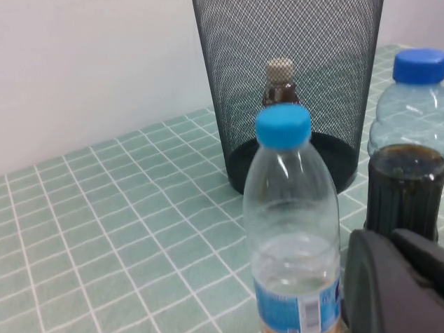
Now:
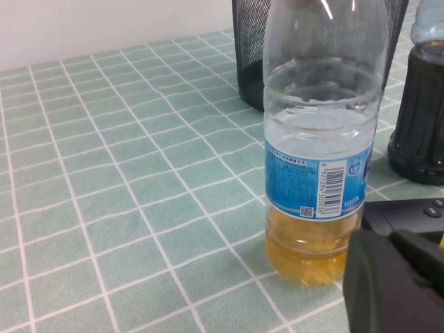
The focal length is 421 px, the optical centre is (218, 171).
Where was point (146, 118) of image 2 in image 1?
[148, 215]
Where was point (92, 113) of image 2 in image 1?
[99, 215]
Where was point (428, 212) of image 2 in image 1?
hidden
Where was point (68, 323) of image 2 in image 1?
out of view
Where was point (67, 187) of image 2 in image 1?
[85, 299]
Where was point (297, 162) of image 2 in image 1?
[280, 297]
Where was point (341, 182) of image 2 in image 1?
[317, 311]
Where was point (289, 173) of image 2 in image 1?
[275, 305]
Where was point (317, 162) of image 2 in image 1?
[295, 298]
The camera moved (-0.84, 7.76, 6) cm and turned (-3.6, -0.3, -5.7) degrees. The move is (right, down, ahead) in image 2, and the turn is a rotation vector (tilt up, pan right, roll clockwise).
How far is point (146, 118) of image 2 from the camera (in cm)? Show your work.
Match in image 1: (148, 215)
Lens distortion: small
With the camera's turn undone = (148, 215) rotated by (3.6, 0.3, 5.7) degrees = (148, 181)
Parallax in y = 181 − 118 = 63 px
Pixels from centre = 181 − 171 = 10 px
Depth = (focal length × move down − pixels from centre × move ahead) ÷ parallax = (421 × 7.76 − 10 × 6) ÷ 63 = (3266.96 − 60) ÷ 63 = 3206.96 ÷ 63 = 50.9 cm
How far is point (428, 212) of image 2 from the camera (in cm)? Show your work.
Match in image 1: hidden, so can't triangulate
Depth ≈ 31.9 cm
